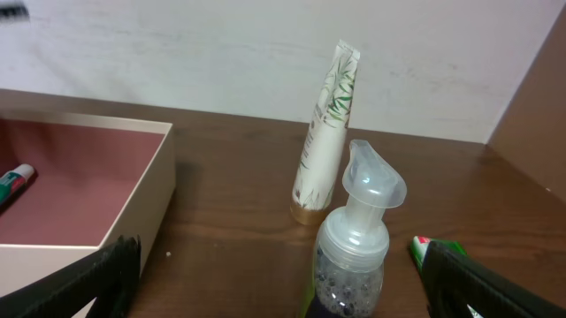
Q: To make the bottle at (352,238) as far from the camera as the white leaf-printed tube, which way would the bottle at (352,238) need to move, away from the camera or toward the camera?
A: away from the camera
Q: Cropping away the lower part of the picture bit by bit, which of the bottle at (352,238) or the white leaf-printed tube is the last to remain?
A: the white leaf-printed tube
